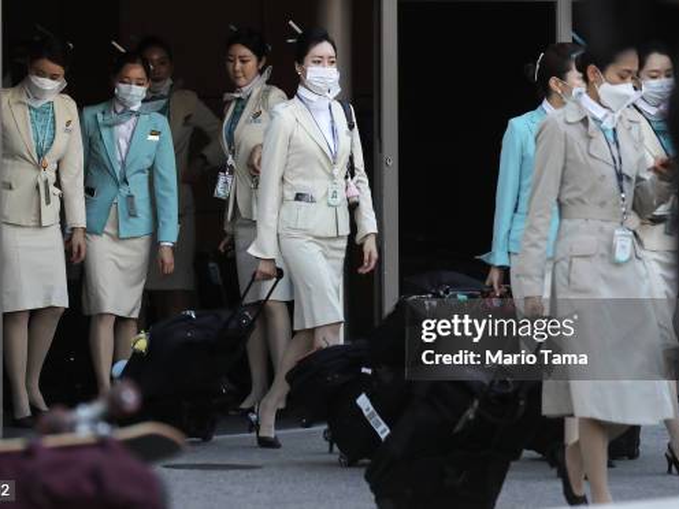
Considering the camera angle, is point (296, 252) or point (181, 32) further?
point (181, 32)

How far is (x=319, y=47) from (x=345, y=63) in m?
2.47

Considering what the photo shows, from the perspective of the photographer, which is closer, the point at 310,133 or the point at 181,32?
the point at 310,133

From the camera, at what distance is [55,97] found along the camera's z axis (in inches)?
691

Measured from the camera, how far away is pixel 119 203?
714 inches

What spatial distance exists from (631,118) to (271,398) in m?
3.69

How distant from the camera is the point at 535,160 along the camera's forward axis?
12674mm

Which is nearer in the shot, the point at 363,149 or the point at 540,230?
the point at 540,230

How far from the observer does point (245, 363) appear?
781 inches

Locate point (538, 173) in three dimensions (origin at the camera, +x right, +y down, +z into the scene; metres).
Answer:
(0.72, -0.29, 12.50)

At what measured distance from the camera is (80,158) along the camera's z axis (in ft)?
58.0

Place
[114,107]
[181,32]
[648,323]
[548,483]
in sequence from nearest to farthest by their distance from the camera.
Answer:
[648,323] < [548,483] < [114,107] < [181,32]

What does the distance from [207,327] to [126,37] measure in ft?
26.5

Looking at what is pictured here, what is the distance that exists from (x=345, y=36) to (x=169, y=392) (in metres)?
3.75

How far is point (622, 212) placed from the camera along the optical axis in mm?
12386

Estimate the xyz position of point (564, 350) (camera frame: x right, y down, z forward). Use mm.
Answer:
(790, 339, 12144)

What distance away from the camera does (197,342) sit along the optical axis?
52.6 ft

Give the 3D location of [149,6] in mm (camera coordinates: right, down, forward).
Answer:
(-1321, -1731, 24102)

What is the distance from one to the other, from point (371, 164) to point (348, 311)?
115 cm

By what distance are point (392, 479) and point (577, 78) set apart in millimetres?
5381

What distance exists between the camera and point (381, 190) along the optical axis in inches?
726

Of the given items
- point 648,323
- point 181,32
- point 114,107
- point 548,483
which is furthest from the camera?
point 181,32

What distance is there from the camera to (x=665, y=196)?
42.1ft
